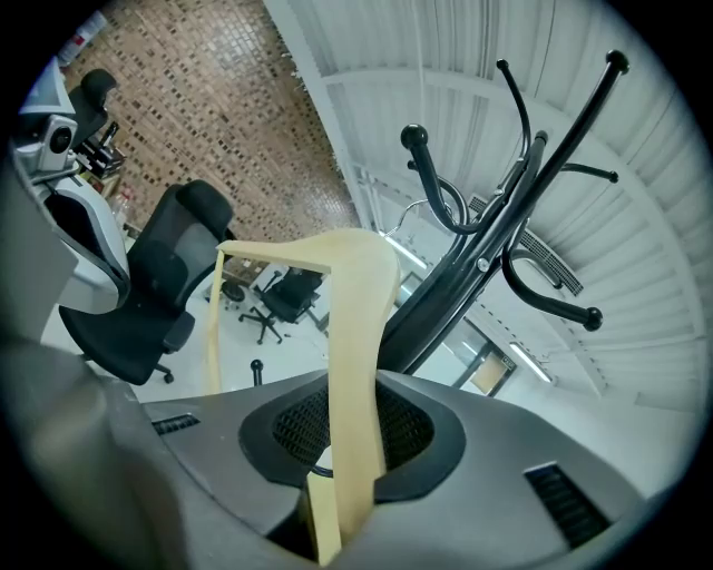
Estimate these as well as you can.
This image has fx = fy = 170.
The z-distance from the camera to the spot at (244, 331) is 88.9 in.
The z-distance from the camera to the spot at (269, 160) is 80.9 in.
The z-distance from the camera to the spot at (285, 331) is 130.9 in.
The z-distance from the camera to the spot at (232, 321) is 86.2 in.
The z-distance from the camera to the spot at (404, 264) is 222.5 in.
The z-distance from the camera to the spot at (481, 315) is 161.2 in.
